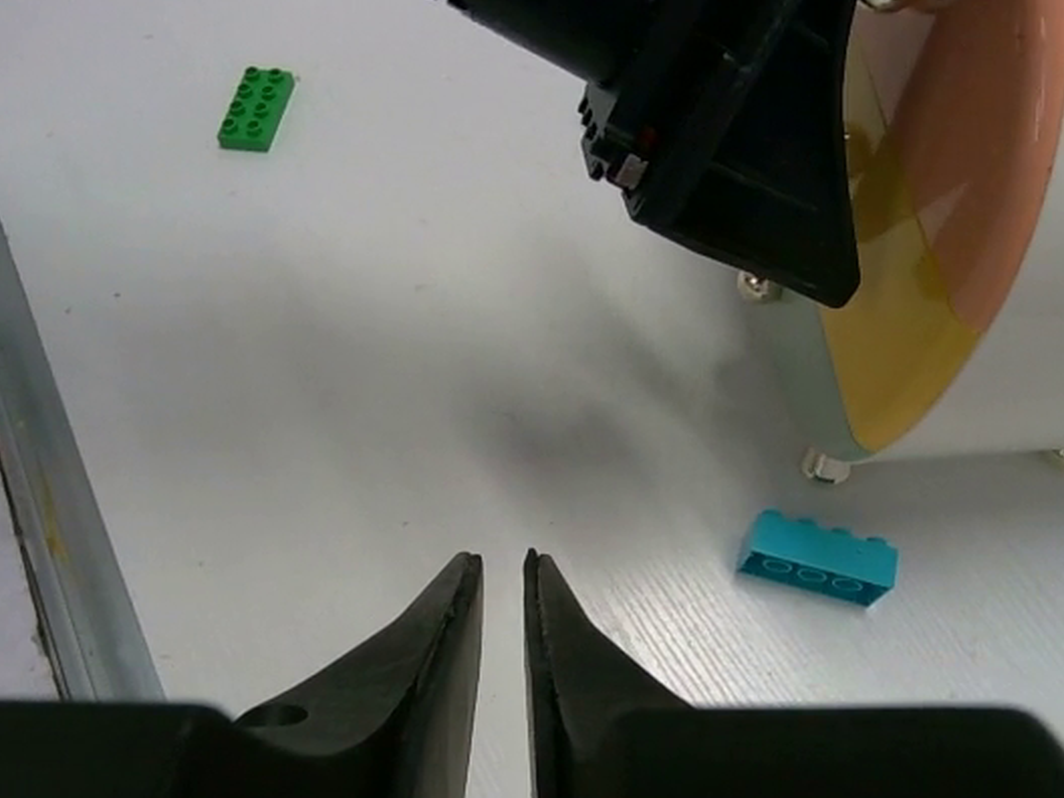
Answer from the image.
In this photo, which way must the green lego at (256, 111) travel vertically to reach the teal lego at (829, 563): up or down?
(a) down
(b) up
(a)
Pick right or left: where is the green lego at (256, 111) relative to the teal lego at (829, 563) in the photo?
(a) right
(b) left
(b)
